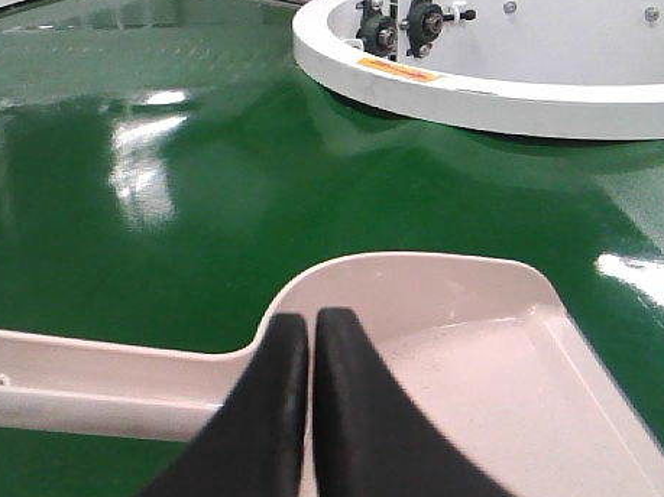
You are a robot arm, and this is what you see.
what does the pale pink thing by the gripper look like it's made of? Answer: plastic, by the look of it
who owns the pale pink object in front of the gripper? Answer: Can't tell who owns it from the photo.
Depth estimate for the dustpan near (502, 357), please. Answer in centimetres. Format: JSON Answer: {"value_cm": 34.7}
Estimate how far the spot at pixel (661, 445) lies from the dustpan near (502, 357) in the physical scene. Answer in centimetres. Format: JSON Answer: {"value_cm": 7.3}
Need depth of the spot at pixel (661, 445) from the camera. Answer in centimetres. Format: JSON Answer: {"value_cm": 30.7}
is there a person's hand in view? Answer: no, no hand visible
